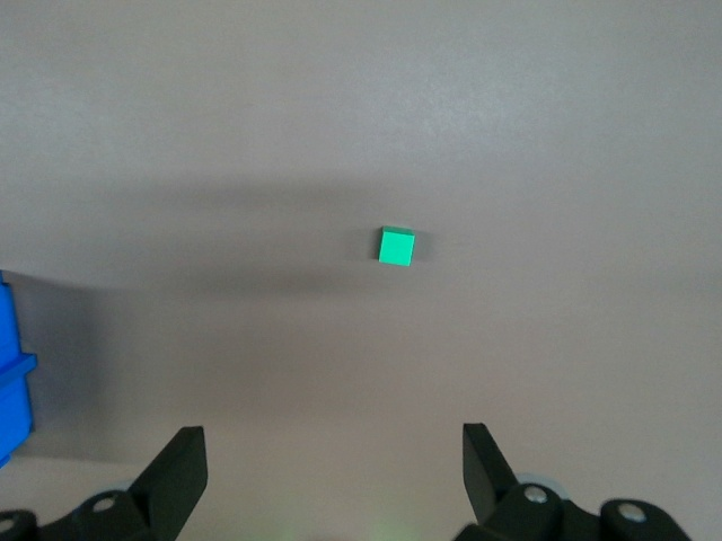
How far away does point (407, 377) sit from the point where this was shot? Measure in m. 0.575
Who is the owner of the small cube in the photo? The photo does not show who owns the small cube, so I cannot tell.
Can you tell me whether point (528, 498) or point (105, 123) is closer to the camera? point (528, 498)
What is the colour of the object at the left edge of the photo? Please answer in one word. Blue
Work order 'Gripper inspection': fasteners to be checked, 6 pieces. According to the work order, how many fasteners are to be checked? The work order states that 6 pieces are to be checked.
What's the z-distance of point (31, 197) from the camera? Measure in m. 0.520
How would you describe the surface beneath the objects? The objects are on a plain, smooth, greyish surface.
